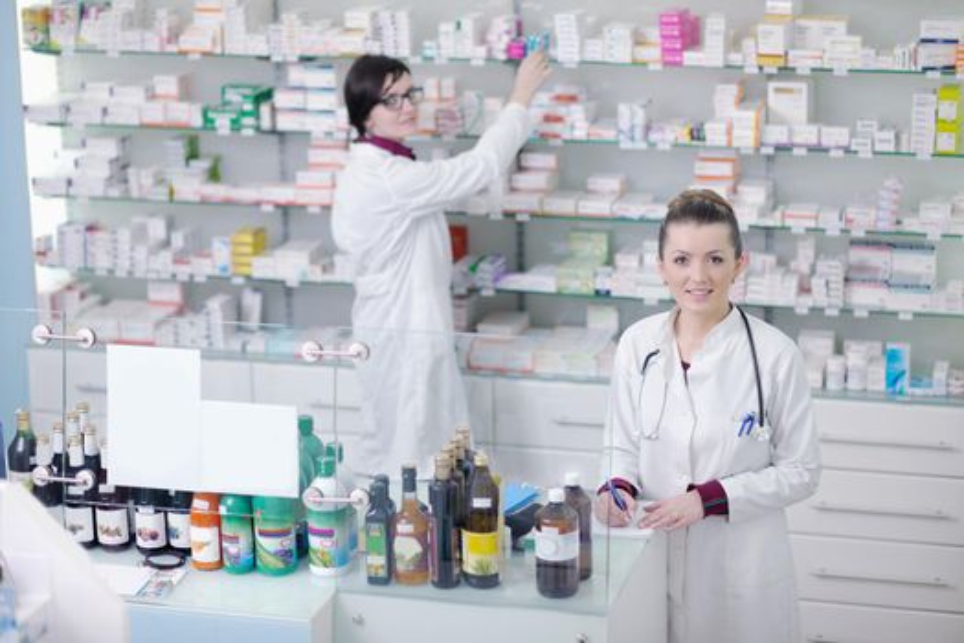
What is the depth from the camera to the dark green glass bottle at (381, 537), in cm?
376.8
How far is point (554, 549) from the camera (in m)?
3.645
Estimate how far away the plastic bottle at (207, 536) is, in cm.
390.2
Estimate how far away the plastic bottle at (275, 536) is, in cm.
385.0
